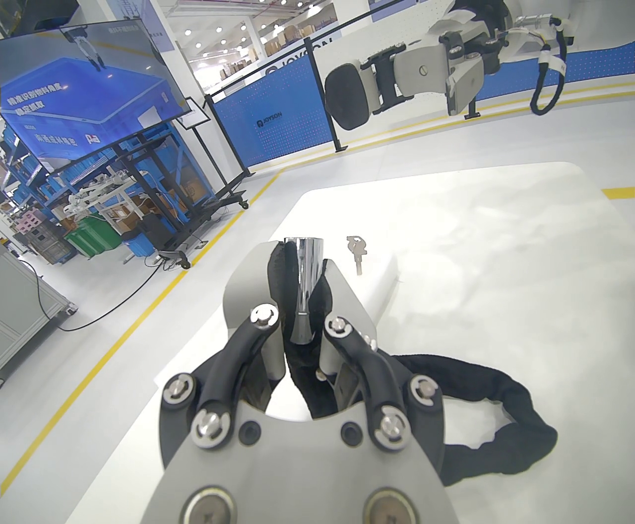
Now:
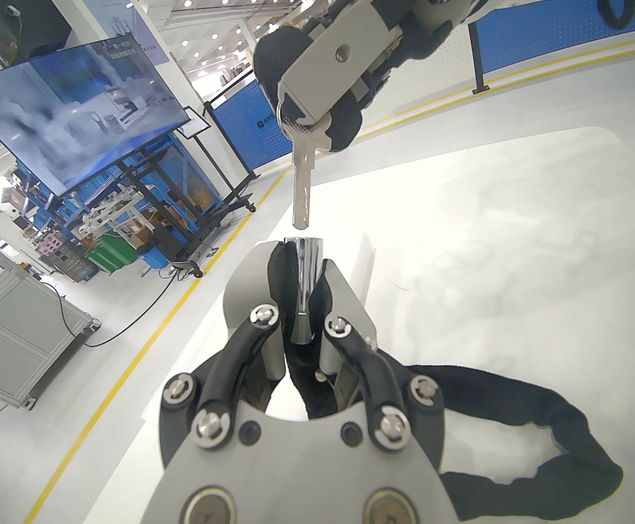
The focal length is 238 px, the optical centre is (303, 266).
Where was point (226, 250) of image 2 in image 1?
[216, 243]
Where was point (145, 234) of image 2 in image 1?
[133, 221]
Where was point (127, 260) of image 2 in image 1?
[108, 246]
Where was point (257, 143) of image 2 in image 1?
[254, 141]
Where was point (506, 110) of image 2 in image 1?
[493, 138]
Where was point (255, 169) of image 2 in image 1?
[249, 167]
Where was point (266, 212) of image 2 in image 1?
[259, 210]
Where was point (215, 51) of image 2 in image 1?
[218, 45]
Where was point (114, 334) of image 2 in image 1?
[91, 320]
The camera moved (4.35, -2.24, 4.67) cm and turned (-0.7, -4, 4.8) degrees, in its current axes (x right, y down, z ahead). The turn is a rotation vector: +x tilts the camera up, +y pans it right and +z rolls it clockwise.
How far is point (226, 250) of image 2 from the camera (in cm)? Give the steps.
In image 1: (216, 243)
Lens distortion: small
Without the rotation = (216, 243) rotated by (0.7, 4, -4.8) degrees = (233, 247)
Shift in x = 233 − 226 = 7 px, too small to triangulate
Depth ≈ 219.1 cm
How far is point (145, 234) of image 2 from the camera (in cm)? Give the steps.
In image 1: (133, 221)
Lens distortion: small
Without the rotation = (133, 221) rotated by (0.7, 4, -4.8) degrees = (154, 233)
Shift in x = 154 − 145 = 9 px, too small to triangulate
Depth ≈ 266.0 cm
